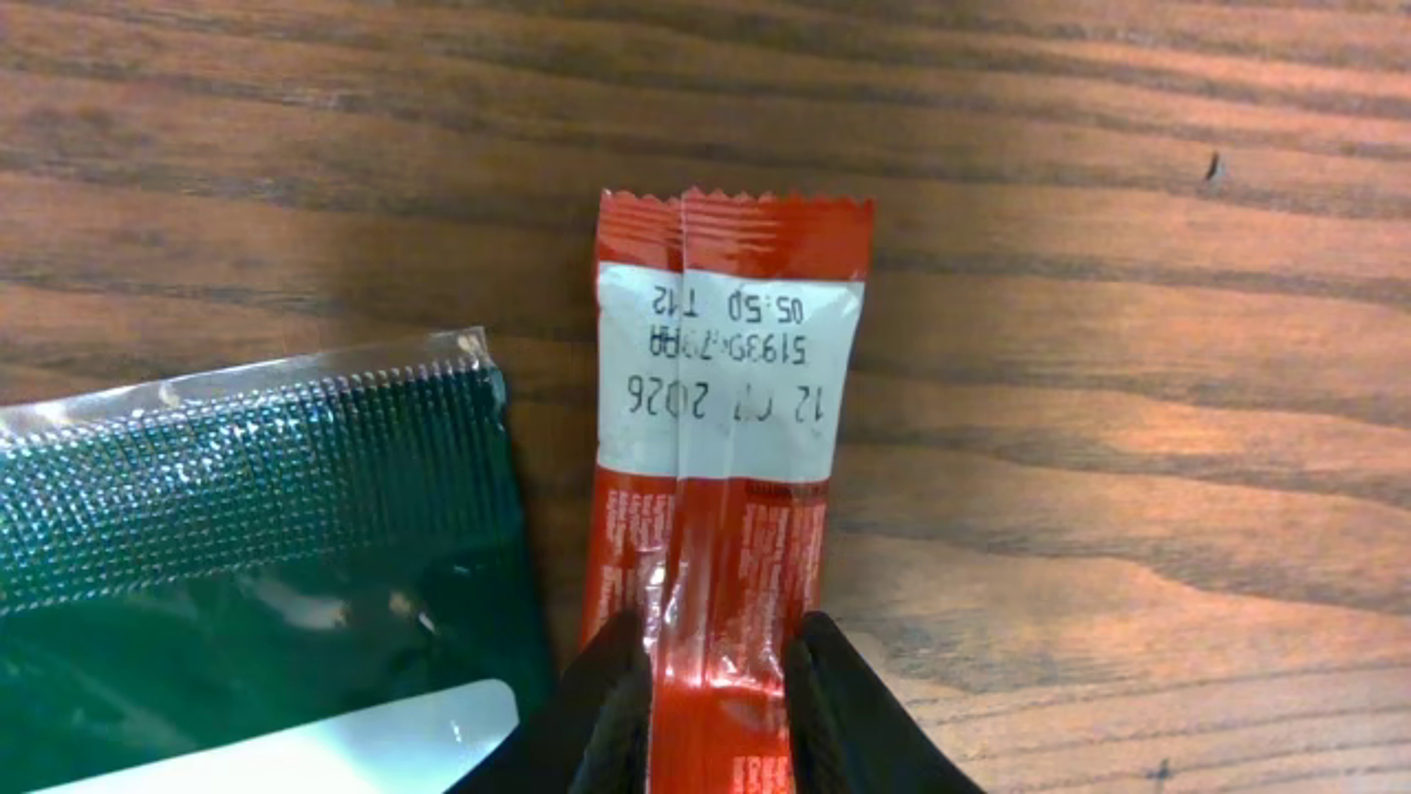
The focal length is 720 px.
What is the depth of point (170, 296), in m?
0.08
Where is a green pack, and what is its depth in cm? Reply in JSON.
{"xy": [243, 576], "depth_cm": 8.6}
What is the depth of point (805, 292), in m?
0.09
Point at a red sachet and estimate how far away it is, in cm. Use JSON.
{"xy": [739, 420], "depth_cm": 8.8}
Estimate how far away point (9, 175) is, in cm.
8.0
